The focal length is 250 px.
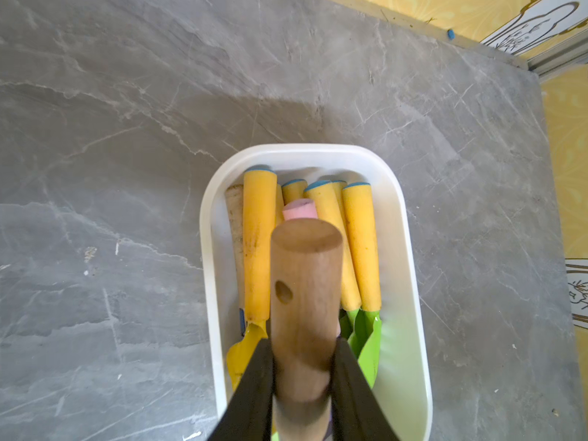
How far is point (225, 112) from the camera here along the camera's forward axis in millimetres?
222

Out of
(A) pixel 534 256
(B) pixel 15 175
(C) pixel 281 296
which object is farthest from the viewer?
(A) pixel 534 256

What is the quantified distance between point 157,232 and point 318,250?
0.564ft

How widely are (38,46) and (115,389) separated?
234 mm

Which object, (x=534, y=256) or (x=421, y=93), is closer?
(x=421, y=93)

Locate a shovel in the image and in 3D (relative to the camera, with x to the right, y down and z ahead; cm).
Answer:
(303, 305), at (0.3, 2.2, 7.0)

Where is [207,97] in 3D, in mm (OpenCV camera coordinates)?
(-77, -102, 216)

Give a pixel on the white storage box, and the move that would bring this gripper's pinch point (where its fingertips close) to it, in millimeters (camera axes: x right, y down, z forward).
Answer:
(410, 267), offset (96, -11, 108)

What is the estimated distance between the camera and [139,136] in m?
0.20

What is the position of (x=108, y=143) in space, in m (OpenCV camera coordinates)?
(-0.140, -0.055, 0.186)

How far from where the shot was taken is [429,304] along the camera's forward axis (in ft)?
0.98

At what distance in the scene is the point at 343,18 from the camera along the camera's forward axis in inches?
11.15

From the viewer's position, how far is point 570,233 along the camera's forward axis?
0.47 metres

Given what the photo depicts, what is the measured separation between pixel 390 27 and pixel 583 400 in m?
0.65

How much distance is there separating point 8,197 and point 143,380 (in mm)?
148

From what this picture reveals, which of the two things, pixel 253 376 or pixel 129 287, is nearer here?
pixel 253 376

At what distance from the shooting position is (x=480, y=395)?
322mm

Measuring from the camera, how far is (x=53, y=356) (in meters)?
0.17

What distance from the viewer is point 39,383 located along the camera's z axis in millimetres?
164
